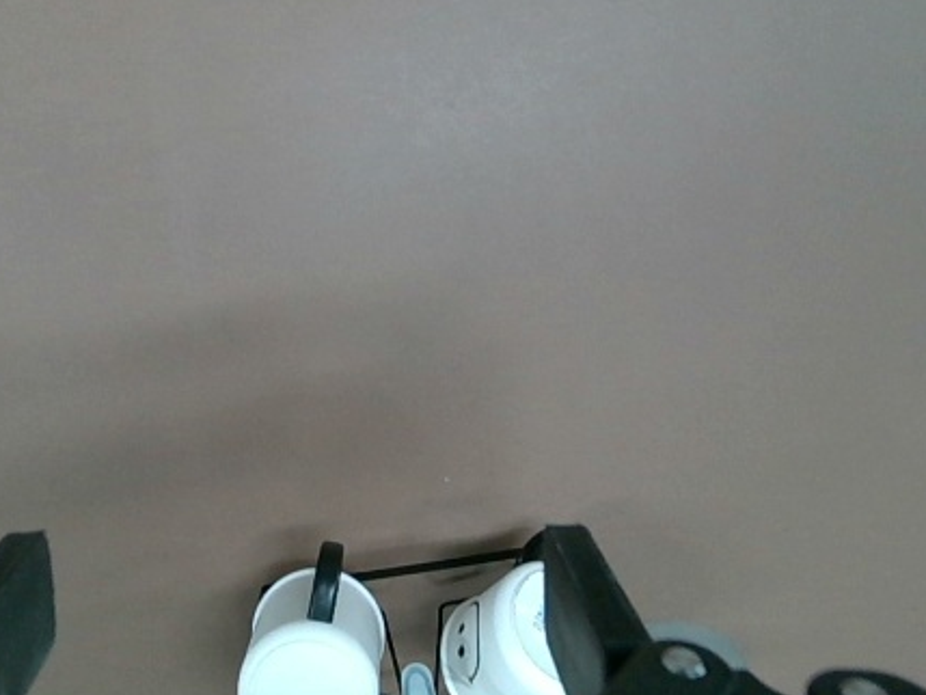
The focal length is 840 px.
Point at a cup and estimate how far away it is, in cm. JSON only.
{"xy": [309, 676], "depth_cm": 51.5}
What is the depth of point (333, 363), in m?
0.640
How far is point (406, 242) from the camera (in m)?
0.631
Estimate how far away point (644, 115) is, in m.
0.620
